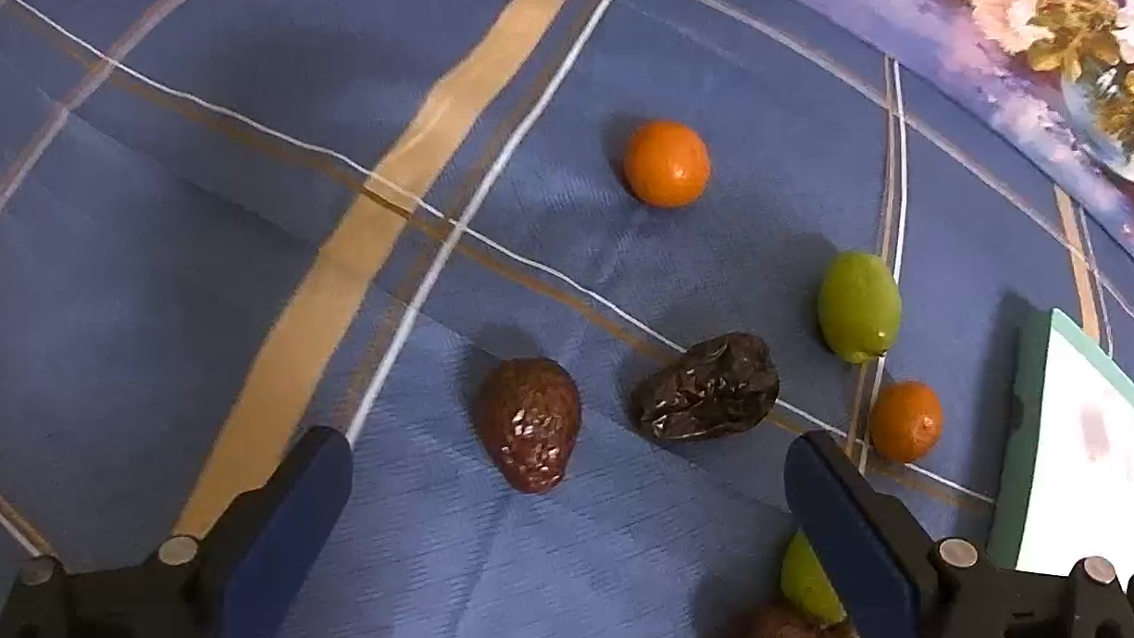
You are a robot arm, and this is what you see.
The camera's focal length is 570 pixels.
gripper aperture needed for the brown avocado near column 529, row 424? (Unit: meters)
0.035 m
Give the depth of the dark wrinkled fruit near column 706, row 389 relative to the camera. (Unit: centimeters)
19.2 cm
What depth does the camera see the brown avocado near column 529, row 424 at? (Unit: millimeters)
173 mm
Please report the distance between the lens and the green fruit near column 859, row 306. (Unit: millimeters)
213 mm
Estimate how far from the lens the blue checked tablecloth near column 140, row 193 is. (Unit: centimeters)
20.0 cm
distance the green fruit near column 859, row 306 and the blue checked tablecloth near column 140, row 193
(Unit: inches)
12.4 in
